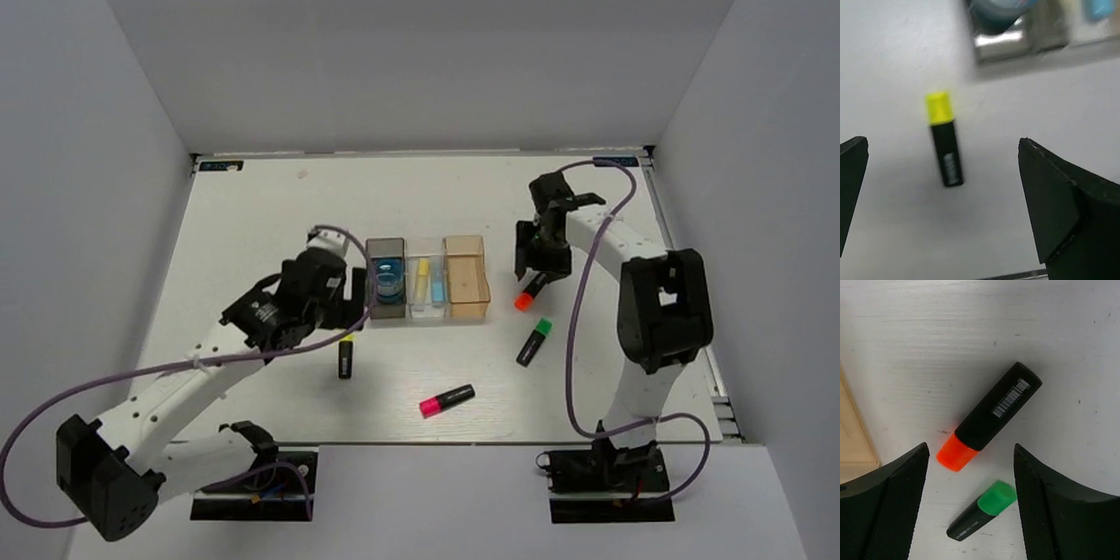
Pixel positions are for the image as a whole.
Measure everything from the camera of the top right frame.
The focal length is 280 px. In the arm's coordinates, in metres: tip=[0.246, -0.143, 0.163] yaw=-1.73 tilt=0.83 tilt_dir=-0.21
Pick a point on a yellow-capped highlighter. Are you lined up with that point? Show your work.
Yellow-capped highlighter: pixel (945, 149)
Spot straight below the gripper: (941, 121)
Error right in the picture ~ 0.004 m
Error up in the picture ~ -0.029 m
Picture right, in the arm's axes = (cos(yaw), sin(yaw)) = (cos(-1.73), sin(-1.73)) = (-0.159, -0.987)
Picture up, in the arm's axes = (-sin(yaw), cos(yaw)) = (0.987, -0.159)
Move = error right * picture right + error up * picture up = 0.004 * (-0.159, -0.987) + (-0.029) * (0.987, -0.159) = (-0.029, 0.001) m
New position = tip + move = (0.246, -0.143) + (-0.029, 0.001) = (0.217, -0.142) m
Distance to move = sqrt((-0.029)**2 + 0.001**2) = 0.029 m
Lined up (within 0.02 m)? 0.029 >= 0.02, so no
